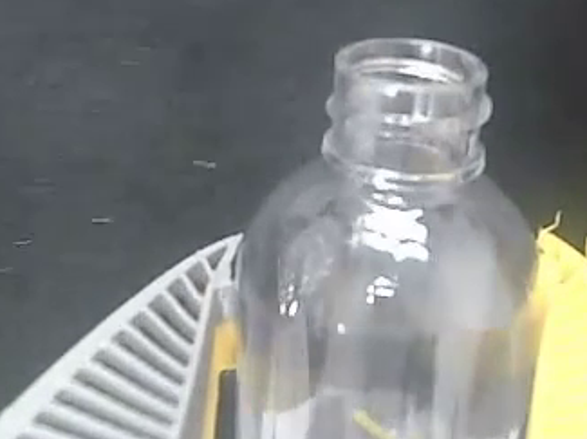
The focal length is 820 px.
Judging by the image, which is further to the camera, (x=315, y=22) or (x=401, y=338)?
(x=315, y=22)

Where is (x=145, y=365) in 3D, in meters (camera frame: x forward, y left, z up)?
(0.103, 0.018, -0.017)

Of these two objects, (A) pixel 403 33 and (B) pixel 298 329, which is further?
(A) pixel 403 33

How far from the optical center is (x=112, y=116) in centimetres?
20.0

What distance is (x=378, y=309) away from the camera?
0.354 ft

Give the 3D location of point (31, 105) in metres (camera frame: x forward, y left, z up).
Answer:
(0.201, 0.063, 0.028)

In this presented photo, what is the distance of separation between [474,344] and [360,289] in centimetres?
1.7

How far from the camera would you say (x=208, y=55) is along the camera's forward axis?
0.190 meters

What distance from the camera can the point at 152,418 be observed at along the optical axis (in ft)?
0.314

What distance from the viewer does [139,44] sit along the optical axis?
0.191 metres

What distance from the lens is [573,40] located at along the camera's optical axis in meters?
0.176

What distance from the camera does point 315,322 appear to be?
11.0 centimetres

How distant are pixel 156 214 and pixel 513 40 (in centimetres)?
9.7

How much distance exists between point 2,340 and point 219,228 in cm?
7.0

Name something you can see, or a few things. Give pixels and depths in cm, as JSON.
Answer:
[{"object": "uncapped bottle", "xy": [383, 407], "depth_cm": 11.1}]

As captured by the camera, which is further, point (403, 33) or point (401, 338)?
point (403, 33)

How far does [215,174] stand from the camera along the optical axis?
0.203 m

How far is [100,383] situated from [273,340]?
0.024m
